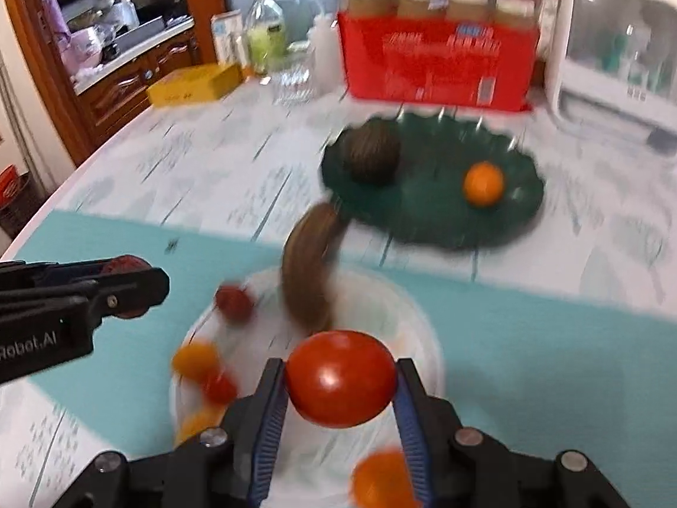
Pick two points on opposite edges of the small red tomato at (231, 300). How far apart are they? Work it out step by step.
Physical span ≈ 3.4 cm
Endpoints: (218, 287), (249, 318)
Apparent span = √((249 - 218)² + (318 - 287)²) = 44 px
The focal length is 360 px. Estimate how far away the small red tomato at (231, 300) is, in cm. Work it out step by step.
Depth = focal length · physical span / apparent span = 360 · 3.4 / 44 = 27.8 cm
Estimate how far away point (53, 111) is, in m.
0.92
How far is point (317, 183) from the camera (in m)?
0.39
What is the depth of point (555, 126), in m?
0.45
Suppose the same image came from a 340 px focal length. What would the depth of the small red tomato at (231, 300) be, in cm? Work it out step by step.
Depth = focal length · physical span / apparent span = 340 · 3.4 / 44 = 26.3 cm
